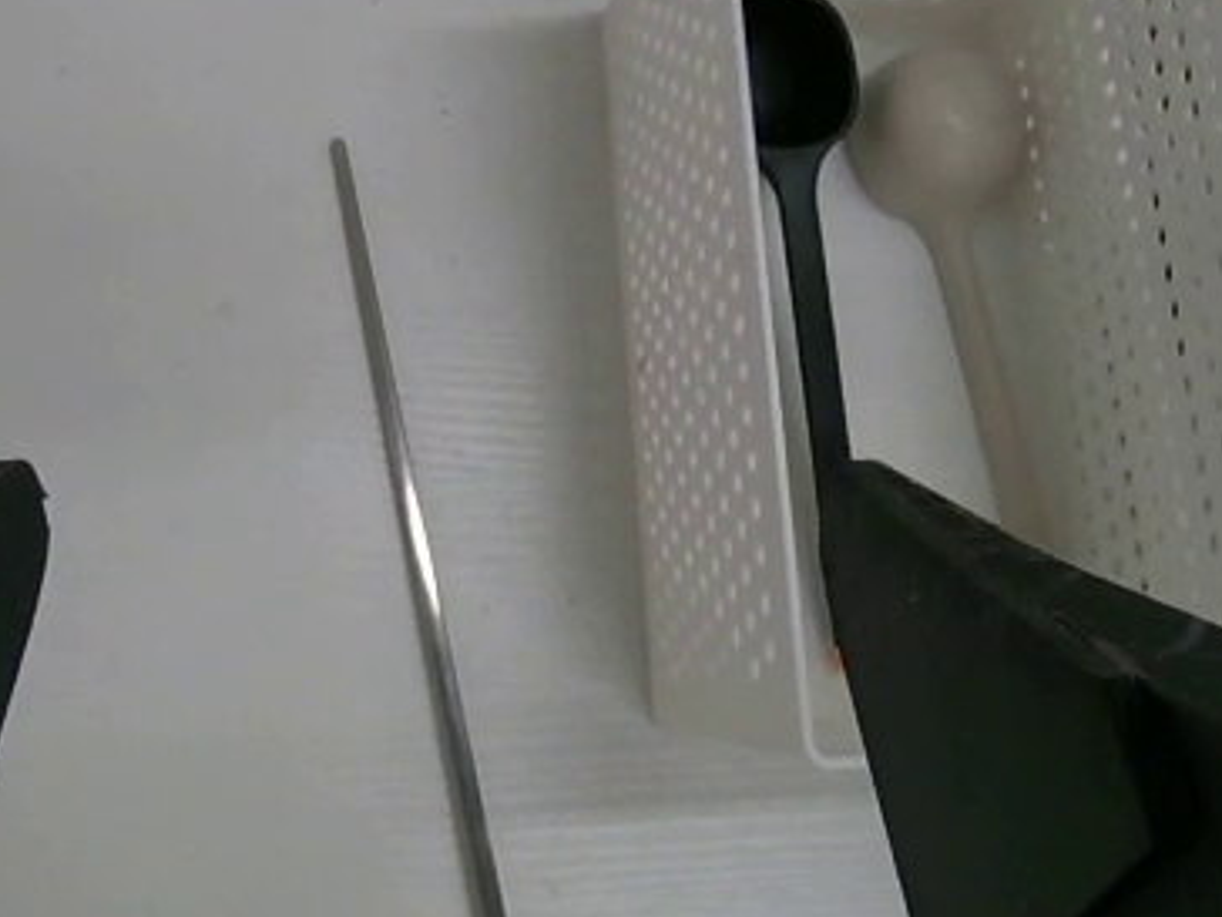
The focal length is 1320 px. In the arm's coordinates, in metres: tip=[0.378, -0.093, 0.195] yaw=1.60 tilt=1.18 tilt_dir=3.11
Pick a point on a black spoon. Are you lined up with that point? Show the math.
Black spoon: at (804, 68)
Where the gripper would land, going straight down: (345, 620)
Gap right in the picture ≈ 0.114 m
Gap up in the picture ≈ 0.141 m
Picture right, in the arm's axes = (cos(yaw), sin(yaw)) = (cos(1.60), sin(1.60)) = (-0.029, 1.000)
Picture up, in the arm's axes = (-sin(yaw), cos(yaw)) = (-1.000, -0.029)
Move = gap right * picture right + gap up * picture up = 0.114 * (-0.029, 1.000) + 0.141 * (-1.000, -0.029) = (-0.144, 0.110) m
New position = tip + move = (0.378, -0.093) + (-0.144, 0.110) = (0.234, 0.017) m
Length of the move = sqrt((-0.144)^2 + 0.110^2) = 0.181 m
Lined up (within 0.02 m)? 0.181 >= 0.02, so no
